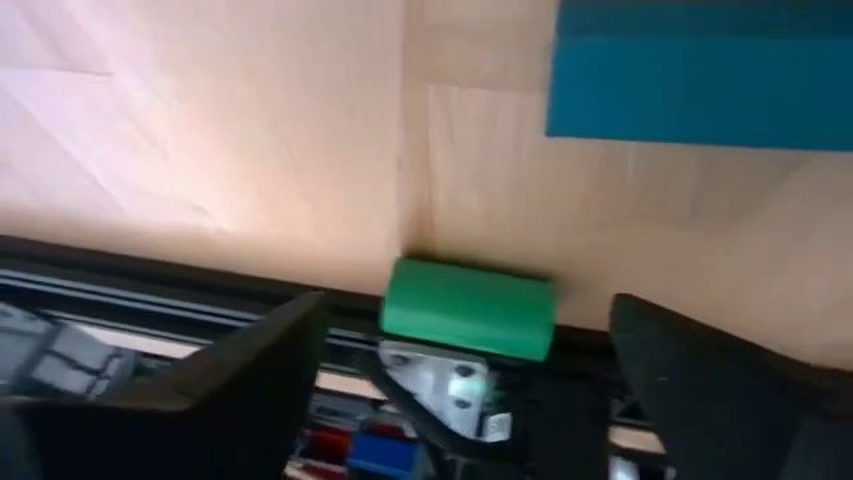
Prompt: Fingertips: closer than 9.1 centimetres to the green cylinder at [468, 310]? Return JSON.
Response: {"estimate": true}

